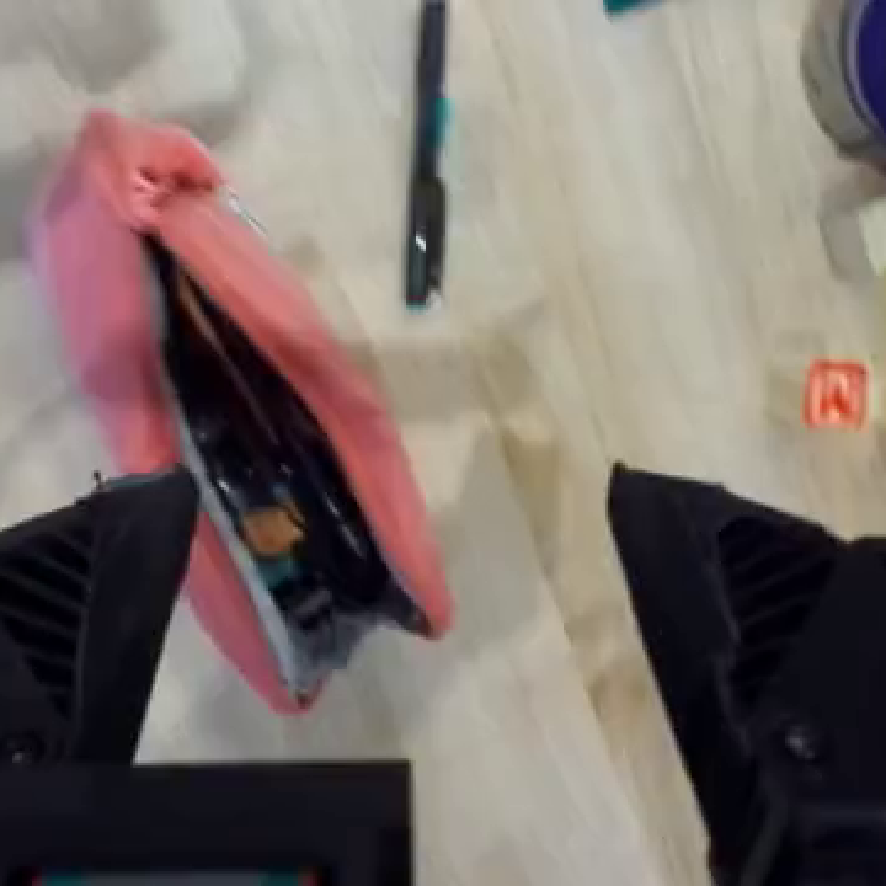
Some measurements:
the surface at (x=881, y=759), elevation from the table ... 0.320 m
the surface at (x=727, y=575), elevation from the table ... 0.287 m
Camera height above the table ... 0.389 m
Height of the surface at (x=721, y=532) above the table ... 0.280 m
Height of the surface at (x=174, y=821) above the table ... 0.316 m
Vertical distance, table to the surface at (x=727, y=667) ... 0.300 m
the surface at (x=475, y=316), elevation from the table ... 0.000 m
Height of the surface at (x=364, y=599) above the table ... 0.035 m
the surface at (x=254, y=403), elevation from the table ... 0.042 m
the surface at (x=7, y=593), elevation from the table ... 0.272 m
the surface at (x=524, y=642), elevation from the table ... 0.000 m
